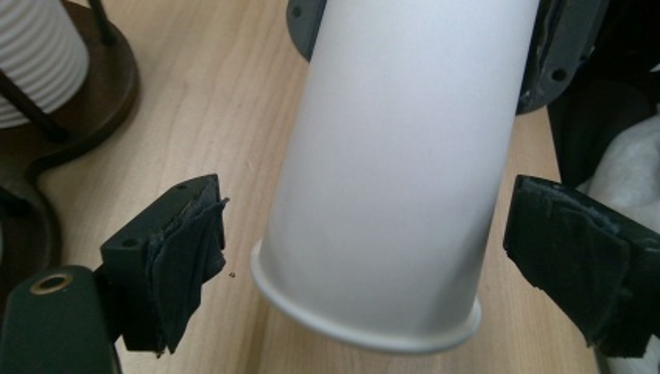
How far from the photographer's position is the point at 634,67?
294 mm

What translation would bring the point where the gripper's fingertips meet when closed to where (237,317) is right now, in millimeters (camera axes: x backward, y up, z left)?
(-44, -58, 53)

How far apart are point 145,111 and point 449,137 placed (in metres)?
0.178

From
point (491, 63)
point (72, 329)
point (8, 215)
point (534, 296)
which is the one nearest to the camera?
point (72, 329)

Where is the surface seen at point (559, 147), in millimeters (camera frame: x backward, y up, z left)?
(-274, 33, -187)

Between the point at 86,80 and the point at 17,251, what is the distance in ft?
0.297

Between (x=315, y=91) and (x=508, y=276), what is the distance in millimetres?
174

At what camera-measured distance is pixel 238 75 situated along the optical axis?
0.693ft

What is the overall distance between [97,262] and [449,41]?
168mm

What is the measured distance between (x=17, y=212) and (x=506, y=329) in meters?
0.239

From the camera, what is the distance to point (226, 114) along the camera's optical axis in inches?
7.80

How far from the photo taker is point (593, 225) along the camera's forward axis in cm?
6.5

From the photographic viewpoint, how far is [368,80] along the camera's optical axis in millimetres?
69

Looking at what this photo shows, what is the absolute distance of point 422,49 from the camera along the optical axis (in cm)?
6.7

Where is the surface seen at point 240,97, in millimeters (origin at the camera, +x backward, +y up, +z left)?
(-205, 54, 54)

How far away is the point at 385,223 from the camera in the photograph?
0.069m

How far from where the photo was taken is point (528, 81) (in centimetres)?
8.6

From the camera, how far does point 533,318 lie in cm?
18.6

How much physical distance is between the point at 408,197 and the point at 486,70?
3.1cm

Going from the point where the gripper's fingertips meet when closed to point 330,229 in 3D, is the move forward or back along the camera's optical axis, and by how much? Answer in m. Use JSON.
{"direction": "back", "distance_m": 0.040}

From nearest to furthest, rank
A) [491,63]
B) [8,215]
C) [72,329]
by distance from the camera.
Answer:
[72,329], [491,63], [8,215]

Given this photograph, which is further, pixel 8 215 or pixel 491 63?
pixel 8 215

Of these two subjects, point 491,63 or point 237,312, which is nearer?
point 491,63

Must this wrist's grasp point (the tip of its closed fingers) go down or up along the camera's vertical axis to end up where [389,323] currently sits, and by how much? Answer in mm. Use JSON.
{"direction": "down", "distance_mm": 27}

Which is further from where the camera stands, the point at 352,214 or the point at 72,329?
the point at 352,214

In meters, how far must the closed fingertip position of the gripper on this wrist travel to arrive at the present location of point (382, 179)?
0.043

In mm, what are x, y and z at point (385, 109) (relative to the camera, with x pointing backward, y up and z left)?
(-68, 16, -11)
